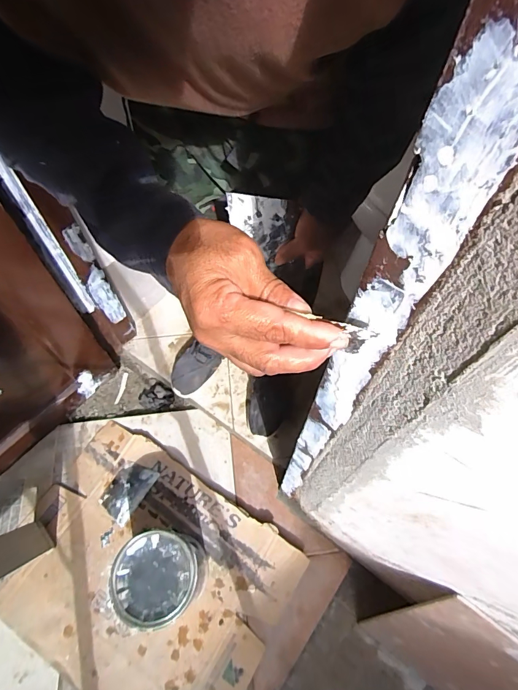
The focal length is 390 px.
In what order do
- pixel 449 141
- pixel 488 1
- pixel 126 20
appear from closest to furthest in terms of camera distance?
pixel 488 1, pixel 449 141, pixel 126 20

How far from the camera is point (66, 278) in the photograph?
0.875 m

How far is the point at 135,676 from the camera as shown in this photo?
32.95 inches

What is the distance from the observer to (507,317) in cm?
17.3

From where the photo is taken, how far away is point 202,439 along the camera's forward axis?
1.089 m

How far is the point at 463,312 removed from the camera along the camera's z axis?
19.2 centimetres

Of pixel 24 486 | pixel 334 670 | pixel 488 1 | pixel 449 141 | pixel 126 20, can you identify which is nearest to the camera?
pixel 488 1

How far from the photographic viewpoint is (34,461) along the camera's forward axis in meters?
1.049

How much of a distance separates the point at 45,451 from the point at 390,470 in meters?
0.998

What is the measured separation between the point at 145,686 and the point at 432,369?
994mm

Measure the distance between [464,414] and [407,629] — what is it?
2.326ft

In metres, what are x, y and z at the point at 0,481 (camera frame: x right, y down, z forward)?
(-0.681, 0.359, 1.018)

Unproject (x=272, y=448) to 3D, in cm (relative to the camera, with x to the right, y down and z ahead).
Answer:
(3.7, 27.8, 103.5)

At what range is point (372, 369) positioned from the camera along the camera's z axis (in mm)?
291

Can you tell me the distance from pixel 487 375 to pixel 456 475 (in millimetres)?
142

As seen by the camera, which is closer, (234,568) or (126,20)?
(126,20)

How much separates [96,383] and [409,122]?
100.8cm

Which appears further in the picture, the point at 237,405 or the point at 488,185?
the point at 237,405

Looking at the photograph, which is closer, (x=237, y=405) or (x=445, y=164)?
(x=445, y=164)

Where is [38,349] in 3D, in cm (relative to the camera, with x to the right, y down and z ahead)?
(-60.5, 1.3, 106.1)

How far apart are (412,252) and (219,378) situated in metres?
0.986

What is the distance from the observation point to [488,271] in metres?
0.168

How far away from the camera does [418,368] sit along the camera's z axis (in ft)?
0.812
